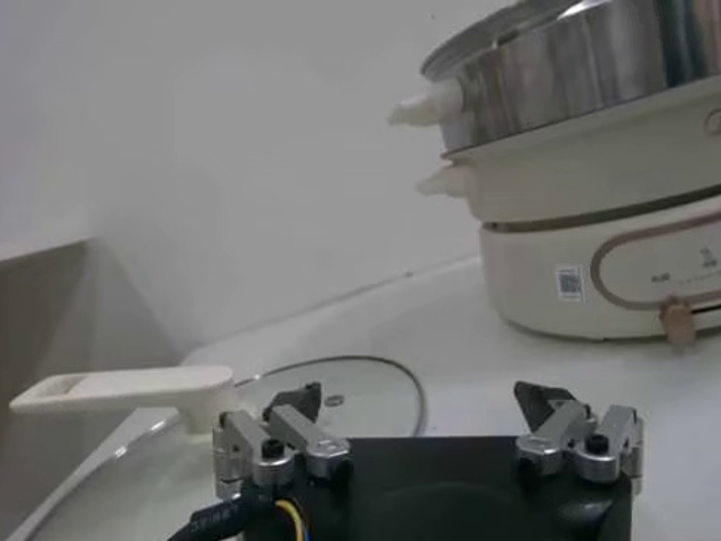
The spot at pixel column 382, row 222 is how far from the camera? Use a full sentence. The spot at pixel column 382, row 222 sits 69.9 cm from the camera.
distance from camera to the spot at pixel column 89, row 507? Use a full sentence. Measured from the camera, the spot at pixel column 89, row 507 is 36.4 cm away.
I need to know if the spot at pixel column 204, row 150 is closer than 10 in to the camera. No
